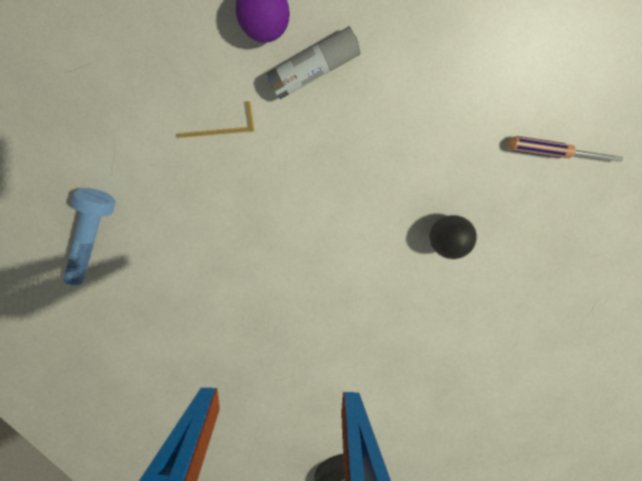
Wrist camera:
From where this photo was taken, how far away is the spot at pixel 482,257 (mm)? Roughly is fine. Format: JSON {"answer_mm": 349}
what depth is the battery @ 314,62 at
(in mm) Roughly is fine. Format: JSON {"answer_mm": 261}
Let me know the depth of the screwdriver @ 554,149. (in mm) Roughly is fine. Format: JSON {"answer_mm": 299}
From this vantage point, how far off is the bolt @ 86,230 (mm)? Roughly is fine. Format: JSON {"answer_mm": 303}
For the spot at pixel 307,383 and the ball @ 452,236, which is farther from the camera? Format: JSON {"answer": "spot at pixel 307,383"}
Say the depth of the hex key @ 226,130. (in mm) Roughly is fine. Format: JSON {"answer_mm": 293}
The spot at pixel 604,479 vs the spot at pixel 196,388: is the first one farther from the camera? Format: JSON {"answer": true}
